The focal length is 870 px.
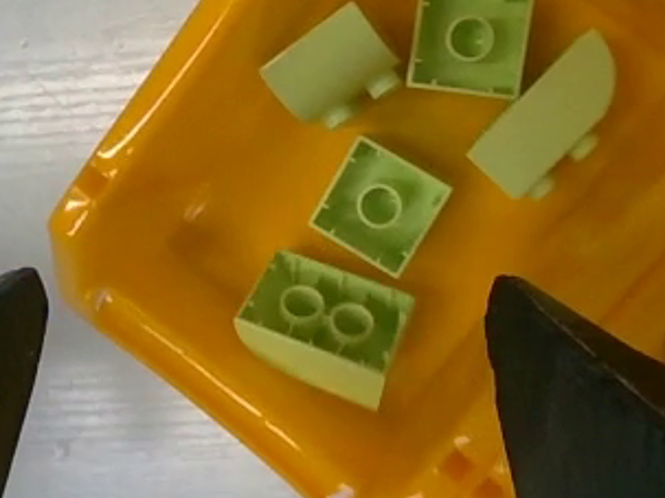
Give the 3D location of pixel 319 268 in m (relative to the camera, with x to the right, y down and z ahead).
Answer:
(-0.004, 0.006, 0.261)

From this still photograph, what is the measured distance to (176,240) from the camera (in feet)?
0.937

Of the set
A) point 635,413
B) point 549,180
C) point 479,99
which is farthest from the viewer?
point 479,99

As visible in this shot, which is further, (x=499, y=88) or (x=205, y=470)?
(x=205, y=470)

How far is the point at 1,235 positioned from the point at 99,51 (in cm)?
7.6

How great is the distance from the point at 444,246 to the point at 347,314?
40 mm

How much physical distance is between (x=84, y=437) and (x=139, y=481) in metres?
0.025

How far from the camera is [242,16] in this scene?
19.9cm

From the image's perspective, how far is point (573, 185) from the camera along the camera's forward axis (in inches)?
10.32

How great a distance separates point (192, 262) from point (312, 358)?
0.061m

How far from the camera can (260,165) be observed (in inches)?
10.98

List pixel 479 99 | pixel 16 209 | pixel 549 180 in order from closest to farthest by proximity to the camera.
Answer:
pixel 549 180
pixel 479 99
pixel 16 209

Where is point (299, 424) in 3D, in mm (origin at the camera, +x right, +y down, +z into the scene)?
(-10, 51, 254)

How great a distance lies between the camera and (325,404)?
26.9 centimetres

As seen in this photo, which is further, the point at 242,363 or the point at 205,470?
the point at 205,470

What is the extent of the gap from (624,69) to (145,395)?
18.9 centimetres

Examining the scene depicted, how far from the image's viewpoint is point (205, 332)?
0.859ft

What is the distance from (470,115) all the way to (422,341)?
7.3cm

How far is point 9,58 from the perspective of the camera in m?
0.290

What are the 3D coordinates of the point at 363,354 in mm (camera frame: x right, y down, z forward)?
(9, 30, 255)

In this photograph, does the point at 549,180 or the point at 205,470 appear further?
the point at 205,470

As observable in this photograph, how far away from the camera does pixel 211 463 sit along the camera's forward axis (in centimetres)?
30.2

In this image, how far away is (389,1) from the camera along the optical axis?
0.855ft
